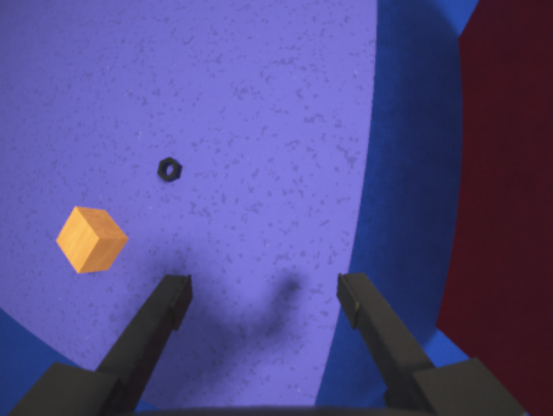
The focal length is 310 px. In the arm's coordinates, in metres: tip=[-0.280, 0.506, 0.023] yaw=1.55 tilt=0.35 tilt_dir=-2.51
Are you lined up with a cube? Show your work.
Cube: at (91, 239)
Where the gripper would land: (290, 267)
Gap right in the picture ≈ -0.162 m
Gap up in the picture ≈ 0.021 m
Picture right, in the arm's axes = (cos(yaw), sin(yaw)) = (cos(1.55), sin(1.55)) = (0.021, 1.000)
Picture up, in the arm's axes = (-sin(yaw), cos(yaw)) = (-1.000, 0.021)
Move = gap right * picture right + gap up * picture up = -0.162 * (0.021, 1.000) + 0.021 * (-1.000, 0.021) = (-0.024, -0.162) m
Target = tip + move = (-0.280, 0.506) + (-0.024, -0.162) = (-0.304, 0.344) m
Length of the move = sqrt((-0.024)^2 + (-0.162)^2) = 0.164 m
Lined up (within 0.02 m)? 0.164 >= 0.02, so no
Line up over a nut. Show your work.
Nut: at (165, 167)
Where the gripper would land: (290, 267)
Gap right in the picture ≈ -0.111 m
Gap up in the picture ≈ 0.087 m
Picture right, in the arm's axes = (cos(yaw), sin(yaw)) = (cos(1.55), sin(1.55)) = (0.021, 1.000)
Picture up, in the arm's axes = (-sin(yaw), cos(yaw)) = (-1.000, 0.021)
Move = gap right * picture right + gap up * picture up = -0.111 * (0.021, 1.000) + 0.087 * (-1.000, 0.021) = (-0.089, -0.109) m
Target = tip + move = (-0.280, 0.506) + (-0.089, -0.109) = (-0.369, 0.397) m
Length of the move = sqrt((-0.089)^2 + (-0.109)^2) = 0.141 m
Lined up already (within 0.02 m)? 0.141 >= 0.02, so no
